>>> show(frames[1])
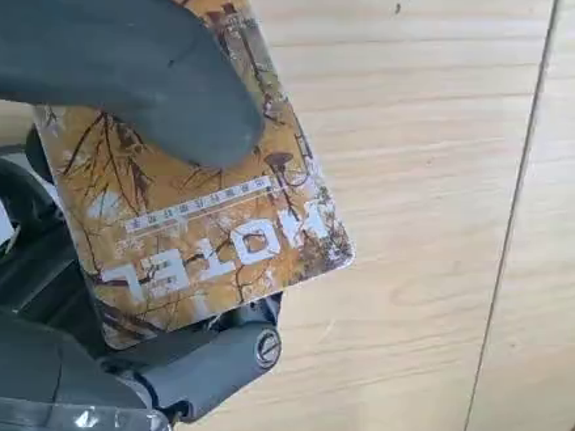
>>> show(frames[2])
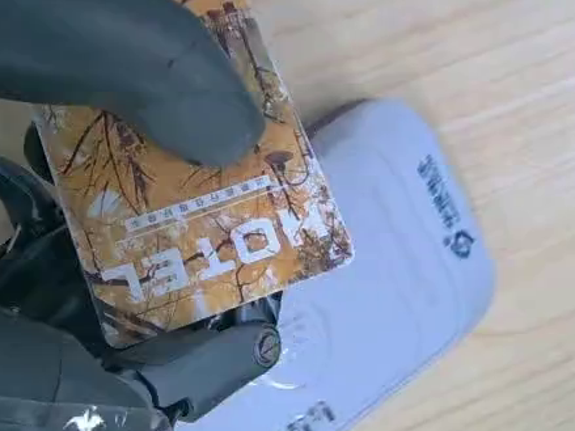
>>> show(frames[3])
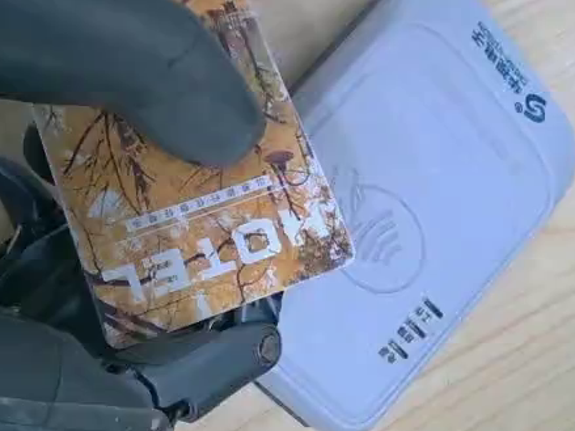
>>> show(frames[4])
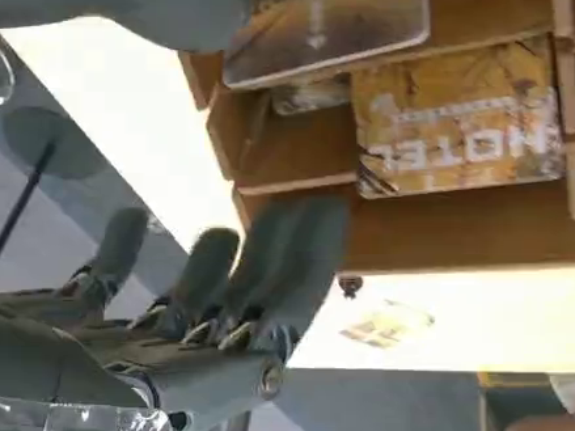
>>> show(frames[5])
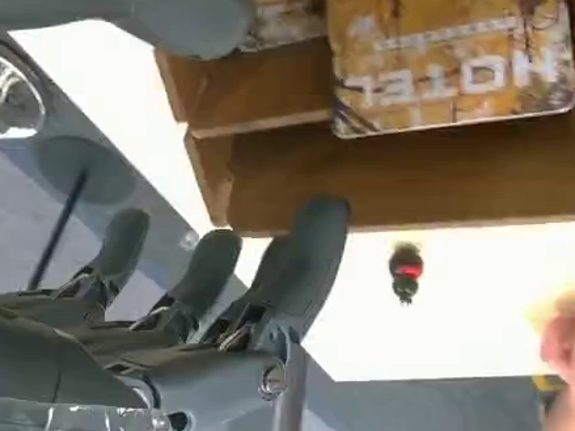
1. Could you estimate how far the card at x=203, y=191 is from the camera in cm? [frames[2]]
approx. 12.3 cm
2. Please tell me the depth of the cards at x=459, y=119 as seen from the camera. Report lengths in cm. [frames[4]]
approx. 16.1 cm
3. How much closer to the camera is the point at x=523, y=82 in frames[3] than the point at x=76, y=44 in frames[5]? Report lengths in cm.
10.4 cm
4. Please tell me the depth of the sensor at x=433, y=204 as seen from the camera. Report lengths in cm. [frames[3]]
approx. 16.8 cm
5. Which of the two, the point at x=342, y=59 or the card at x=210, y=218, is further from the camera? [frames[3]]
the point at x=342, y=59
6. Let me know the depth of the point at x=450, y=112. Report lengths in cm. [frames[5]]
approx. 14.7 cm
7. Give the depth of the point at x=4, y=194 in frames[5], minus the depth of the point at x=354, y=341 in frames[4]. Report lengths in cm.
111.3 cm
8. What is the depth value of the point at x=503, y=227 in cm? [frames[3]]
approx. 17.7 cm
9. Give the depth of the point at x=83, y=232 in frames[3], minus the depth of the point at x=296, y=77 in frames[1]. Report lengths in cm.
-12.8 cm
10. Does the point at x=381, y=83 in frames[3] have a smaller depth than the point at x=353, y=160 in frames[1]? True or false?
true
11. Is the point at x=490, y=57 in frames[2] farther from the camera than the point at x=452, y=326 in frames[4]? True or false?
false
